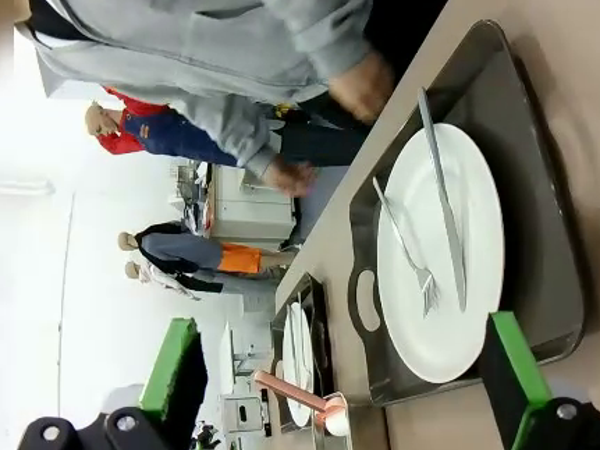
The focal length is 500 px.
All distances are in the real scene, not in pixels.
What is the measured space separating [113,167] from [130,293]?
1378 millimetres

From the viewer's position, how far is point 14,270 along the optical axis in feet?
15.318

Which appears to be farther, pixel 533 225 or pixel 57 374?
pixel 57 374

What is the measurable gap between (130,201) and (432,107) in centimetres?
530.6

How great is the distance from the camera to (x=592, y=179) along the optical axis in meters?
0.307

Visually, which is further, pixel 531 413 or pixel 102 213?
pixel 102 213

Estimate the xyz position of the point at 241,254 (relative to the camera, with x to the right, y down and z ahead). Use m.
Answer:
(-0.520, 0.260, 4.466)

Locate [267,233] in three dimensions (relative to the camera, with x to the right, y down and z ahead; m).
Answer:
(-0.301, 0.079, 4.735)

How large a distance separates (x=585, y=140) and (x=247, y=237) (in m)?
4.487

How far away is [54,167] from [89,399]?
8.025ft

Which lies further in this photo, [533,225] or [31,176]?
[31,176]

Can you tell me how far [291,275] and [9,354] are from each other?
173.93 inches

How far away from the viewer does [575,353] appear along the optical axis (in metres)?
0.317

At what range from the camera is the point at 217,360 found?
16.308 feet

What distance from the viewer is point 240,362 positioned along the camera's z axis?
454.6 centimetres

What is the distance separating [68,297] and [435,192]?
5010 mm

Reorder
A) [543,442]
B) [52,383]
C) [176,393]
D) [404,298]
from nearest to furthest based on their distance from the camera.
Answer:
1. [543,442]
2. [176,393]
3. [404,298]
4. [52,383]

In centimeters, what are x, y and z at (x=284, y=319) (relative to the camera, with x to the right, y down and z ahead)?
(-4.0, 23.5, 124.3)

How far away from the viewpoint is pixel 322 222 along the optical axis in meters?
0.963

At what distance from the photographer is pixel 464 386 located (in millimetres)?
437

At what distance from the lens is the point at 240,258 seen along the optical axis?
4.443 m

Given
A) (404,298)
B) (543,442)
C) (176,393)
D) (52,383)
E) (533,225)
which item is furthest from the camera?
(52,383)

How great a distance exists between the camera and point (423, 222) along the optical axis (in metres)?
0.526
